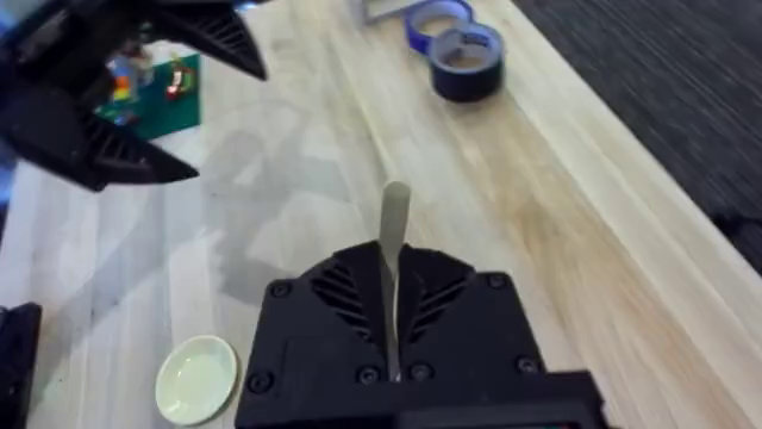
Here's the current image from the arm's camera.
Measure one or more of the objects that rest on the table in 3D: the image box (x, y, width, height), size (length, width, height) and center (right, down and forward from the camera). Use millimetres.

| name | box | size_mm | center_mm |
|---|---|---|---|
| black tape roll | [429, 23, 75, 79] | [97, 87, 50] | [108, -190, 549] |

